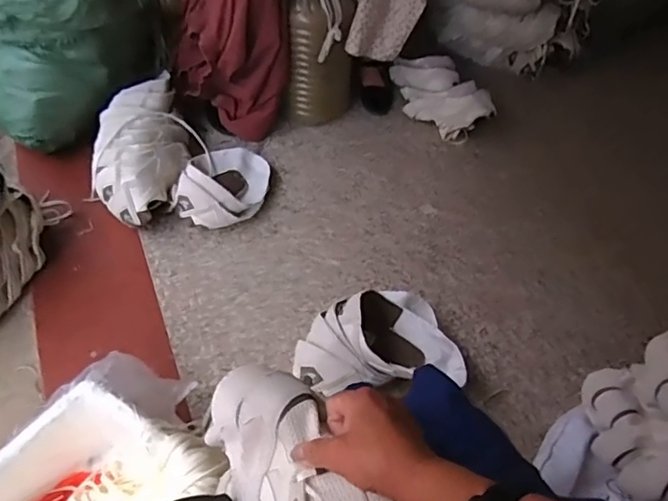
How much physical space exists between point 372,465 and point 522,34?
4.989ft

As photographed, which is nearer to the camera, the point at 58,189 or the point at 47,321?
the point at 47,321

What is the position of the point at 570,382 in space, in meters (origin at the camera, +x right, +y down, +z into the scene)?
(0.432, 0.242, 0.967)

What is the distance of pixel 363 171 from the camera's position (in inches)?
52.77

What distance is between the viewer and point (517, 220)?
1236mm

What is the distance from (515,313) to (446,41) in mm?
983

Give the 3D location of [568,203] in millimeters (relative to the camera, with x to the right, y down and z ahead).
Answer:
(570, -112, 1298)

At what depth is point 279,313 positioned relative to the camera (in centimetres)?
105.8

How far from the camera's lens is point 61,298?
3.456 ft

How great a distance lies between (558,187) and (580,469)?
0.74 meters

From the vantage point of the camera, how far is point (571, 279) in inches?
43.78

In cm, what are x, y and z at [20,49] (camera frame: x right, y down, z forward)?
(-64.3, -41.2, 116.6)

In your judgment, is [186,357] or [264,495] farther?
[186,357]

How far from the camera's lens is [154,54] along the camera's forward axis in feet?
5.05

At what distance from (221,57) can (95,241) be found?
0.49m

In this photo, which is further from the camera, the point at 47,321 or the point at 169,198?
the point at 169,198

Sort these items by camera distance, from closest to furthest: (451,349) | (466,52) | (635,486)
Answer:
(635,486), (451,349), (466,52)

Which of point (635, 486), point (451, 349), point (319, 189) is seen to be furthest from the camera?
point (319, 189)

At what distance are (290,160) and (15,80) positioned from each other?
1.969 feet

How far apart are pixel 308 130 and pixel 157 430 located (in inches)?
35.41

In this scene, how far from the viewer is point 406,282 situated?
3.710 ft

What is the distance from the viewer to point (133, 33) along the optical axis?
1476mm

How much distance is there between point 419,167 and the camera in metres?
1.35
